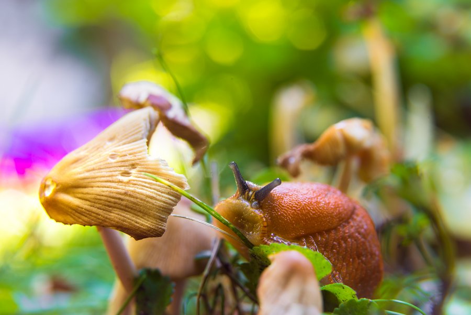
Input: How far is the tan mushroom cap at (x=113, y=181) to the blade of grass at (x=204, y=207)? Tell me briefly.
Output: They're about 0.017 m apart.
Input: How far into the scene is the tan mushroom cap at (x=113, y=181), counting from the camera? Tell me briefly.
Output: That's 0.119 m.
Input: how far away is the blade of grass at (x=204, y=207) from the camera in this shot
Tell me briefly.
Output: Around 0.120 m.
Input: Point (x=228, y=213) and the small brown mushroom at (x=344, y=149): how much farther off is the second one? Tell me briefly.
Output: Around 0.030 m, I think.
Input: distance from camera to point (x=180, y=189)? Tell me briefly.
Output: 0.118 m or so.
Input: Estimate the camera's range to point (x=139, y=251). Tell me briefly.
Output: Around 0.146 m.
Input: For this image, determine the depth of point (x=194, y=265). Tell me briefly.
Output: The depth is 0.143 m.
